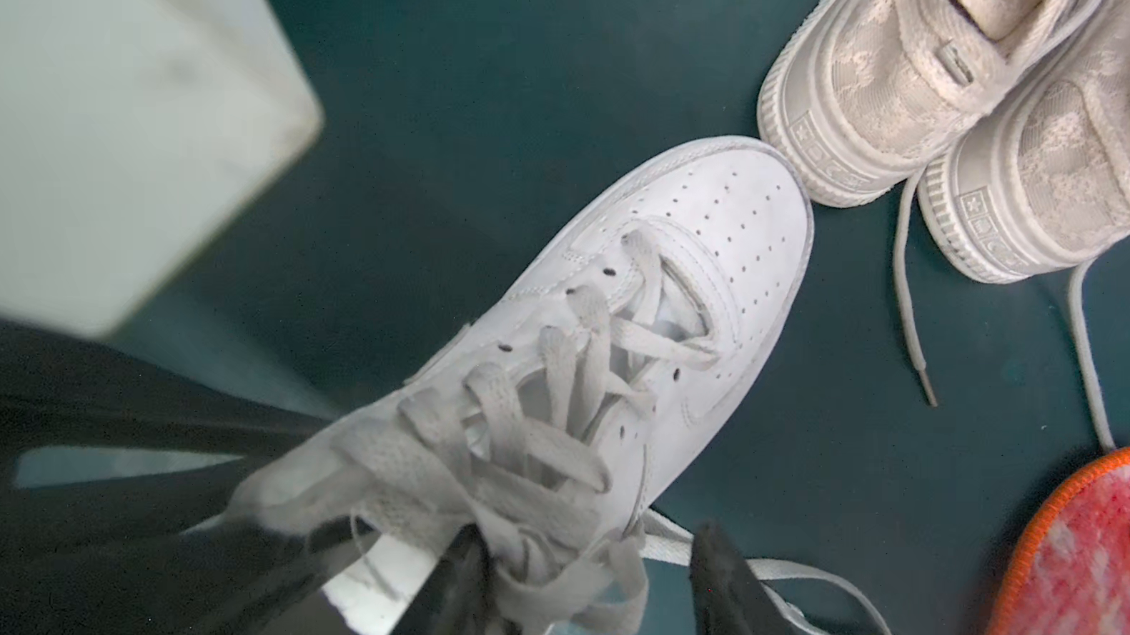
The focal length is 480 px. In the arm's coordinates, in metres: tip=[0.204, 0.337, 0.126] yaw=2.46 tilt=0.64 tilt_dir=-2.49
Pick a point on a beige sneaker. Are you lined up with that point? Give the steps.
Beige sneaker: at (869, 106)
Spot straight below the gripper: (530, 454)
Error right in the image ~ 0.129 m
Error up in the image ~ 0.132 m
Image right, in the arm's axes = (cos(yaw), sin(yaw)) = (cos(2.46), sin(2.46)) = (-0.777, 0.630)
Image up, in the arm's axes = (-sin(yaw), cos(yaw)) = (-0.630, -0.777)
Move = error right * image right + error up * image up = 0.129 * (-0.777, 0.630) + 0.132 * (-0.630, -0.777) = (-0.183, -0.021) m
Goal = tip + move = (0.204, 0.337) + (-0.183, -0.021) = (0.021, 0.316) m
Length of the move = sqrt((-0.183)**2 + (-0.021)**2) = 0.184 m
Lined up (within 0.02 m)? 0.184 >= 0.02, so no
